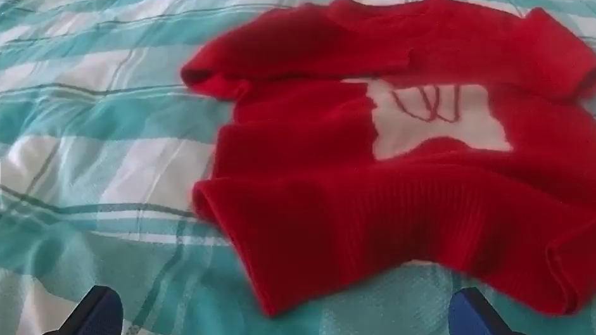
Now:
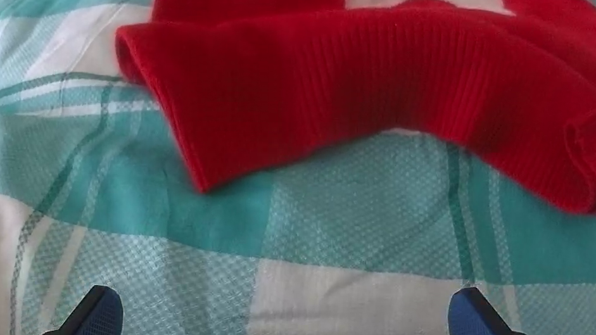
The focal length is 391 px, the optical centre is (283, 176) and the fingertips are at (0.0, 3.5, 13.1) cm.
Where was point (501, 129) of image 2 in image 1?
[495, 256]
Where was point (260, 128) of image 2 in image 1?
[312, 268]
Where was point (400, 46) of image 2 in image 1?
[417, 198]
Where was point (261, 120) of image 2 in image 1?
[312, 262]
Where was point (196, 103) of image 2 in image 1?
[263, 250]
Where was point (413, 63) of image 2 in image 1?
[426, 213]
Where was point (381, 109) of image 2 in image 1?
[402, 248]
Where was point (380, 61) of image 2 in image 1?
[401, 213]
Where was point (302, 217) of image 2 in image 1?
[343, 334]
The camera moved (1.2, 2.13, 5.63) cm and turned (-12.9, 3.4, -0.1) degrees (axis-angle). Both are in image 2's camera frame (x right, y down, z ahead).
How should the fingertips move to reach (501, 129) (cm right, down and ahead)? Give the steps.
In image 1: (495, 256)
Lens distortion: too large to triangulate
Estimated depth ~ 15.4 cm
Right of the camera ~ 9.8 cm
Down from the camera ~ -2.1 cm
From the fingertips = (right, down, depth) - fingertips = (9.8, -2.1, 15.4) - (0.0, 3.5, 13.1) = (9.8, -5.6, 2.3) cm
Between the fingers? no
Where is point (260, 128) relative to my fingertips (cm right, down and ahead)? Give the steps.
In image 1: (312, 268)
Lens distortion: small
Without the rotation = (312, 268) rotated by (12.9, -3.4, 0.1) degrees = (288, 178)
Shift in y = 178 - 128 = 50 px
Pixels from centre = 178 - 176 = 2 px
Depth = (focal length * move down - pixels from centre * move ahead) / shift = (391 * 2.13 - 2 * 5.63) / 50 = (832.83 - 11.26) / 50 = 821.57 / 50 = 16.4 cm
Right of the camera = (x - centre x) * depth / focal length = (260 - 283) * 16.4 / 391 = -1.0 cm
Down from the camera = (y - centre y) * depth / focal length = (128 - 176) * 16.4 / 391 = -2.0 cm
From the fingertips = (right, down, depth) - fingertips = (-1.0, -2.0, 16.4) - (0.0, 3.5, 13.1) = (-1.0, -5.5, 3.3) cm
Between the fingers? no
